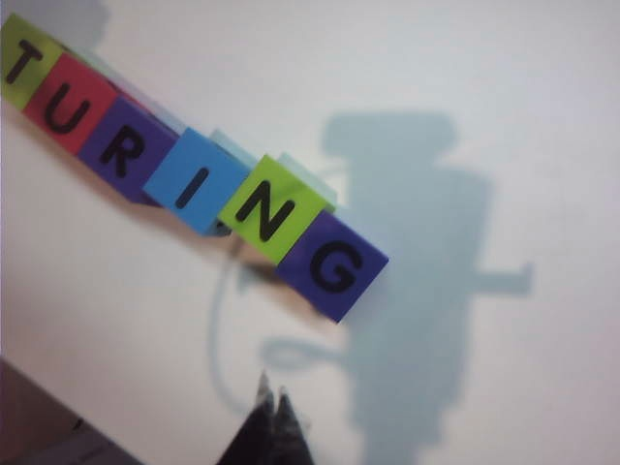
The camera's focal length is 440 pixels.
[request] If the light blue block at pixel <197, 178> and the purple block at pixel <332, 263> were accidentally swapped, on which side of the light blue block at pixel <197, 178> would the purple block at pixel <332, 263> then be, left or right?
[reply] Left
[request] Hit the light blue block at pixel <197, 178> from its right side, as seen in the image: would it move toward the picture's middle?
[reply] No
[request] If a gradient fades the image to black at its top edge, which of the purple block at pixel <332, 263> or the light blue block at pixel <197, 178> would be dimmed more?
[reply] The light blue block
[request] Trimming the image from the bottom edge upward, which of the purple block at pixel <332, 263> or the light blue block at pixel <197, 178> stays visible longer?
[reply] The light blue block
